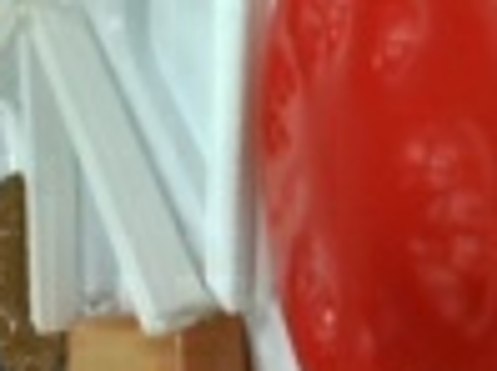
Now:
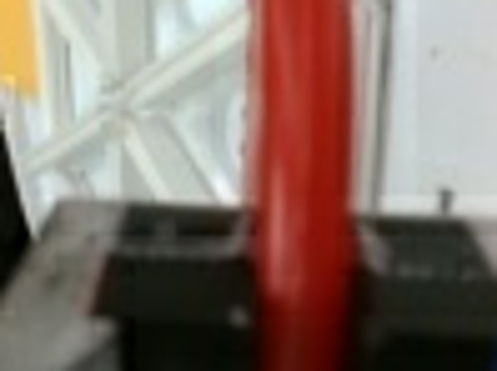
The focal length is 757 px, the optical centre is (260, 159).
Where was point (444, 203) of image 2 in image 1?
hidden
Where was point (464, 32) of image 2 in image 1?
out of view
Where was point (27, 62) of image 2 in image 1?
out of view
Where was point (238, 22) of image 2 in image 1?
out of view
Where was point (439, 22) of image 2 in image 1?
out of view
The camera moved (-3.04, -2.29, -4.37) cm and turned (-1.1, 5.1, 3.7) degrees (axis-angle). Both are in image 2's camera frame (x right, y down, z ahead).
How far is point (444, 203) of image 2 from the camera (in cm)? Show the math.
In image 1: hidden, so can't triangulate
Depth by eye ≈ 14.1 cm
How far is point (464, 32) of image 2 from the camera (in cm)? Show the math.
In image 1: out of view, so can't triangulate
Depth by eye ≈ 13.0 cm
